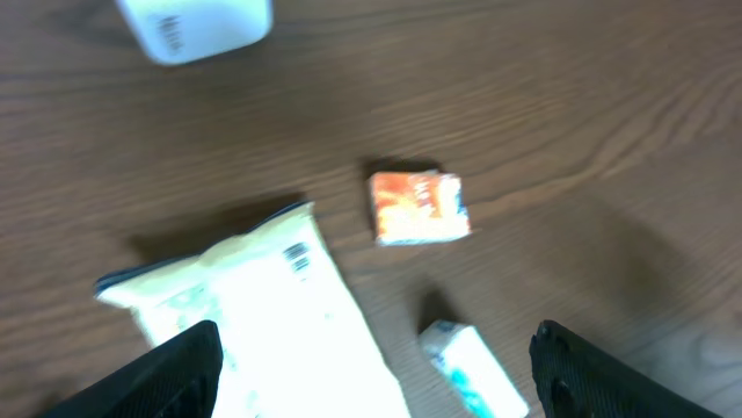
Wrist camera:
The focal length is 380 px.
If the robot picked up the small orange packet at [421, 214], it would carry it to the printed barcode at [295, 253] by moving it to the left in the frame.
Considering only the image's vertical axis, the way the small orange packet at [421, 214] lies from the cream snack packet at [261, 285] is up.
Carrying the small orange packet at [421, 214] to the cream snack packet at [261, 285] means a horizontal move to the left in the frame.
